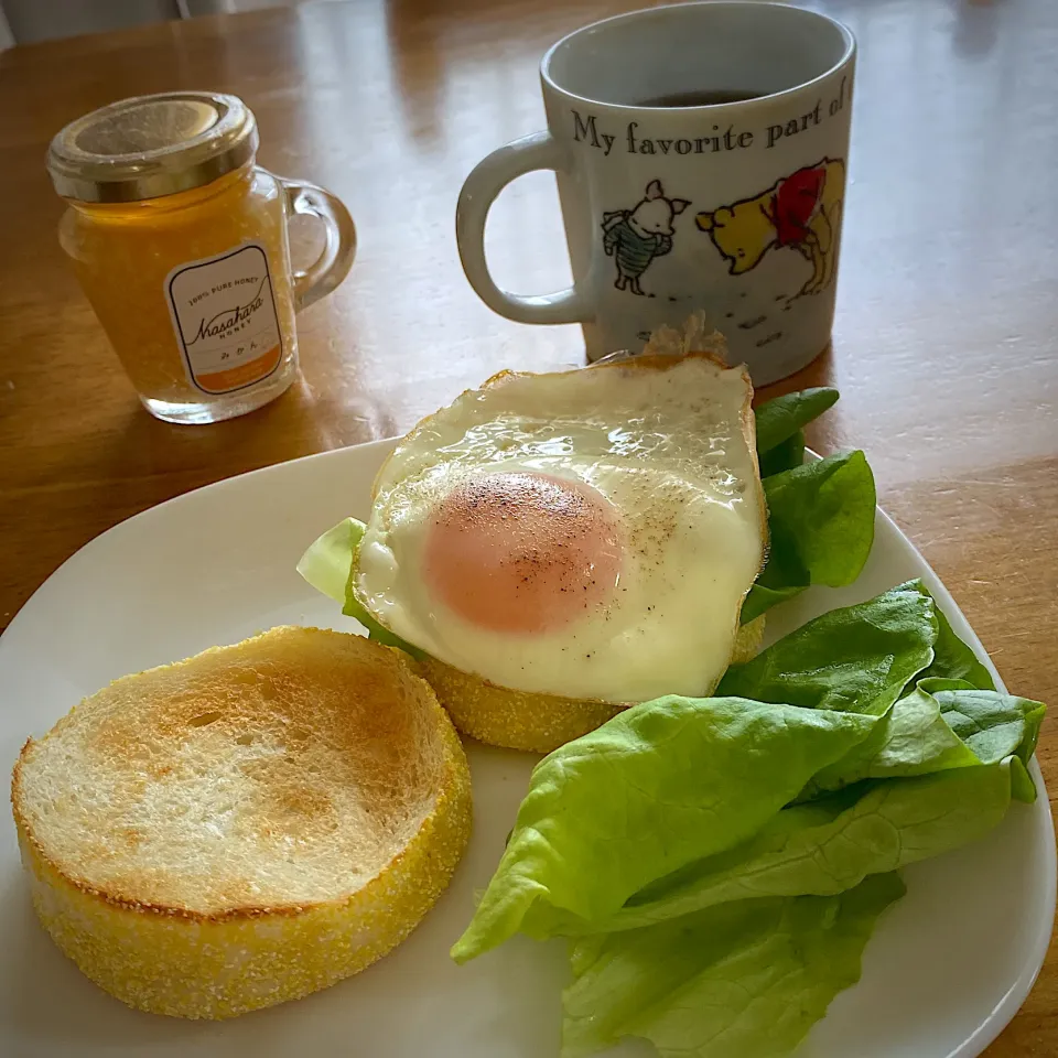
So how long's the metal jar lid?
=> About 2.1 inches
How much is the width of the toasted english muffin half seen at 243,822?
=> About 3.5 inches
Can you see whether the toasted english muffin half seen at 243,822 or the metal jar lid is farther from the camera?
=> The metal jar lid
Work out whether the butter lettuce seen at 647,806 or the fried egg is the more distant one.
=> The fried egg
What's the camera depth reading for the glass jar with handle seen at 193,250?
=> About 16.7 inches
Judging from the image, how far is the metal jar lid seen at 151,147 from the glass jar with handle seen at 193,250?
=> About 1.1 inches
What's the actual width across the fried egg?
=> About 3.6 inches
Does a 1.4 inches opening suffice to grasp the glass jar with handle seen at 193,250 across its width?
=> No
